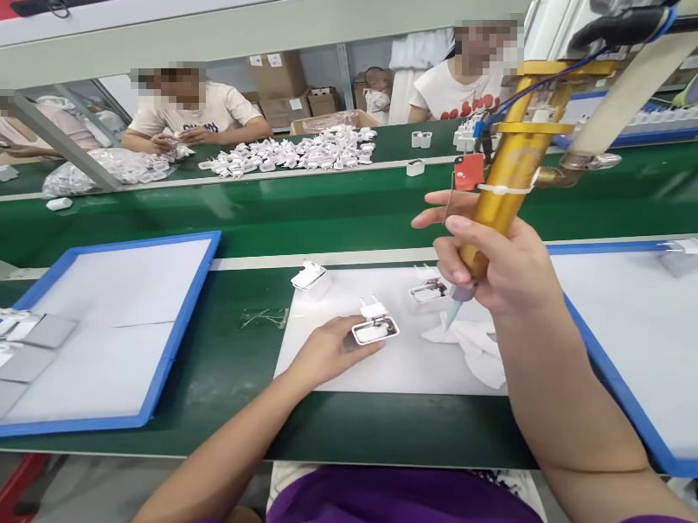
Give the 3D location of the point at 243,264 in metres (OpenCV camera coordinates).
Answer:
(-0.212, 0.007, 0.565)

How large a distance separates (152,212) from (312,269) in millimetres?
897

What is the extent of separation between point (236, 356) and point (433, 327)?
297mm

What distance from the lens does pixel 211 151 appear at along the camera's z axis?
3.395 feet

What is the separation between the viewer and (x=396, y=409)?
353 millimetres

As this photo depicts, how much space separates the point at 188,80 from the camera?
2.800ft

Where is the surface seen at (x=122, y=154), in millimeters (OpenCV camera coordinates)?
(-844, -533, 1020)

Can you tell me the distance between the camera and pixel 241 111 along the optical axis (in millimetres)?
1028

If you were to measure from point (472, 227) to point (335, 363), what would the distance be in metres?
0.27

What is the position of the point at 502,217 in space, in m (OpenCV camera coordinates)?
(0.100, -0.038, 0.182)

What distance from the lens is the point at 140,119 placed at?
103.3cm

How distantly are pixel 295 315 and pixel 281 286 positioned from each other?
0.08 m

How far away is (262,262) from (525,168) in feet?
1.58

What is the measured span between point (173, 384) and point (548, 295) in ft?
1.62

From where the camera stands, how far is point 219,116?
1048 millimetres

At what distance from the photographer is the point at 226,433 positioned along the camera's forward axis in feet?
1.01

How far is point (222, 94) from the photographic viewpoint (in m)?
1.01

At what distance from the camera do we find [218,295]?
52.6 cm
